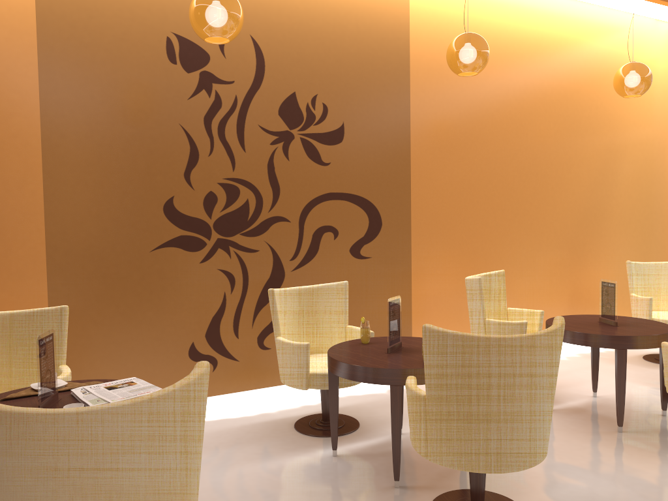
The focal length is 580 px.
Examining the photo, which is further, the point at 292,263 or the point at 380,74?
the point at 380,74

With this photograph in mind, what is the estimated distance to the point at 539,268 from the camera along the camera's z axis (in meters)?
6.29

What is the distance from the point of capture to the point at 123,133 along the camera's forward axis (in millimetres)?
4230

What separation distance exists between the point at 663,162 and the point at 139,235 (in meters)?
6.36

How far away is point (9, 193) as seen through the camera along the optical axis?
12.8ft

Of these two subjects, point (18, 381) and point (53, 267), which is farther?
point (53, 267)

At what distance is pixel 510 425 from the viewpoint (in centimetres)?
256

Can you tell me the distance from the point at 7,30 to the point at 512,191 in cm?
468

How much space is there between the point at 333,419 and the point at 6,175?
8.90ft

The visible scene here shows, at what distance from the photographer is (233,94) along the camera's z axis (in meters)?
4.61

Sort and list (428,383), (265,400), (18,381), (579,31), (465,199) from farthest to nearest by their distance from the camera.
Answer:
(579,31)
(465,199)
(265,400)
(18,381)
(428,383)

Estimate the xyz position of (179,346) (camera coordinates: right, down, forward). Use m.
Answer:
(-1.20, 0.74, 4.49)

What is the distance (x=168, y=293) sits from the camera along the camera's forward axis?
4.43 meters

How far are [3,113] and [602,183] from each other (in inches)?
238

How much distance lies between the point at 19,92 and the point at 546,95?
16.5 ft

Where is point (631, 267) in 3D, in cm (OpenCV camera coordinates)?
(312, 17, 607)

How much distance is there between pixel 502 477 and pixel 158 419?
91.6 inches

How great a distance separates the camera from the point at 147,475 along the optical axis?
173 centimetres

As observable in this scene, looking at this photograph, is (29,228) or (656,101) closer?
(29,228)

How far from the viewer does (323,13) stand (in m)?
4.95

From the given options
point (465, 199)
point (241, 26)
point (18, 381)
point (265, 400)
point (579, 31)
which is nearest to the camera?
point (241, 26)

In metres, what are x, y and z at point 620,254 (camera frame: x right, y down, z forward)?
(3.42, 0.05, 6.92)

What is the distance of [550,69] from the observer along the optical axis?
6248 millimetres
